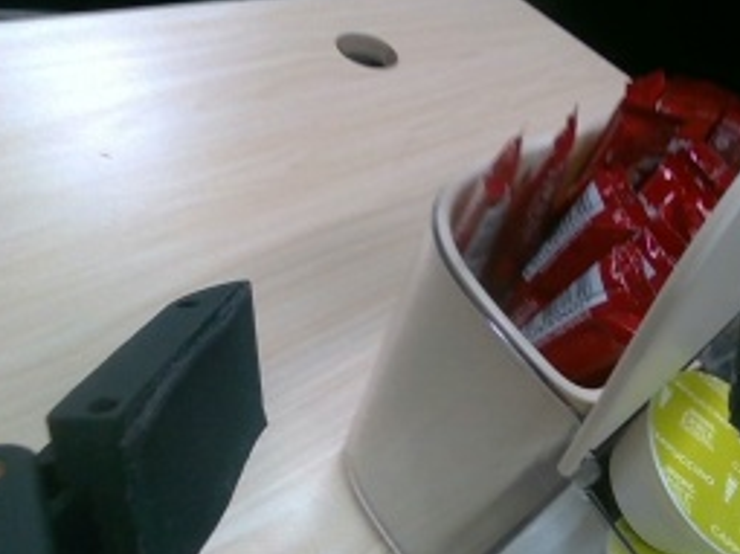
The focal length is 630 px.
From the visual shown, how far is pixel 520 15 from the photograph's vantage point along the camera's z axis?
615mm

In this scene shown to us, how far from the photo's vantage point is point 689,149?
20.9 cm

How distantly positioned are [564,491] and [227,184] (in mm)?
261

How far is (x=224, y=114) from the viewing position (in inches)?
15.48

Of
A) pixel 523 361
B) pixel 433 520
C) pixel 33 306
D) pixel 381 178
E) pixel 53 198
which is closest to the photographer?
pixel 523 361

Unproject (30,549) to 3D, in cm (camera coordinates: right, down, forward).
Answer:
(-2.8, 2.3, 5.5)

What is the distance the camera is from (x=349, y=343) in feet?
0.992

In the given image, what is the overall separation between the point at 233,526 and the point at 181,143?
21.8 cm

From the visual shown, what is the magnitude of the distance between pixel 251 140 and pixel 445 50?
22.3cm

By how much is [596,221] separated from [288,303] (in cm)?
17.6

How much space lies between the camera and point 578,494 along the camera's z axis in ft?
0.478

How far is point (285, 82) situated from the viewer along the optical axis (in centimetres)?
43.2

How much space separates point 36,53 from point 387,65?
0.234 m

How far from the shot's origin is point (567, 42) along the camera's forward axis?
1.982 ft

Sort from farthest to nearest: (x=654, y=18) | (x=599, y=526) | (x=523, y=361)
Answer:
(x=654, y=18), (x=599, y=526), (x=523, y=361)

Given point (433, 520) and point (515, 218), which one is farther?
point (433, 520)

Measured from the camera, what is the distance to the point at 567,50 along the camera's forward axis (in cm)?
59.0

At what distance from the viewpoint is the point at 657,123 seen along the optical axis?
20.3 cm

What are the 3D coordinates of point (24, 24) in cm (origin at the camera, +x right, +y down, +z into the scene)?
(-20.8, -15.3, 40.3)

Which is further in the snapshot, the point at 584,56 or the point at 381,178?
the point at 584,56

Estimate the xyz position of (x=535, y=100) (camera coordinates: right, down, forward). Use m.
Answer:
(0.137, -0.146, 0.508)

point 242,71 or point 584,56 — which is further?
point 584,56

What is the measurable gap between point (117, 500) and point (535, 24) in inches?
25.15
